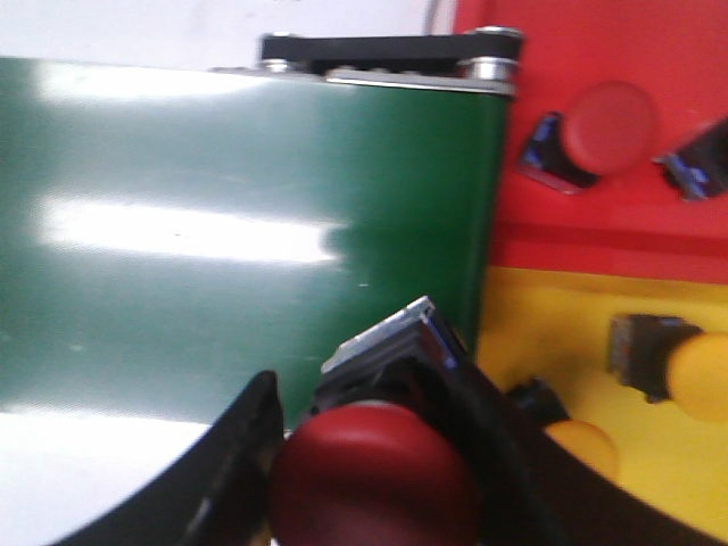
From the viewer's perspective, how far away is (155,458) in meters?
0.32

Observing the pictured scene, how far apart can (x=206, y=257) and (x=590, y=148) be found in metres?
0.17

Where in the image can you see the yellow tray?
[570,341]

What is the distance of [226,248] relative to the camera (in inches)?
9.38

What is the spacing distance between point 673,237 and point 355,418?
270mm

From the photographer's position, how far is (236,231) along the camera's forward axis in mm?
238

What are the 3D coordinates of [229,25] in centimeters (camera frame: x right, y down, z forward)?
(-7.5, -12.7, 30.4)

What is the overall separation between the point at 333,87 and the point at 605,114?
11.1cm

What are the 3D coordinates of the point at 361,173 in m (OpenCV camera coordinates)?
(-0.003, -0.037, 0.236)

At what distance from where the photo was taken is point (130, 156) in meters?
0.24

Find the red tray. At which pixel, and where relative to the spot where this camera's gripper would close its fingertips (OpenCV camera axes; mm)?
(590, 226), offset (119, -50, 184)

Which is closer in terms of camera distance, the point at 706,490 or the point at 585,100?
the point at 585,100

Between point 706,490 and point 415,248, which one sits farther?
point 706,490

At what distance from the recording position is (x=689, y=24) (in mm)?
299

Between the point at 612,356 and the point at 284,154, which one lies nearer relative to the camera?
the point at 284,154

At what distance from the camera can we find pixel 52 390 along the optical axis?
0.797 ft

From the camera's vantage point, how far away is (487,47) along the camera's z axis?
23.3 cm

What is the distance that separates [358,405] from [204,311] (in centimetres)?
16.3

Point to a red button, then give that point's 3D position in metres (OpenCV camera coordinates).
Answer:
(370, 478), at (0.000, 0.033, 0.084)

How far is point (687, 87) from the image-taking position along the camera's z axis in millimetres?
299
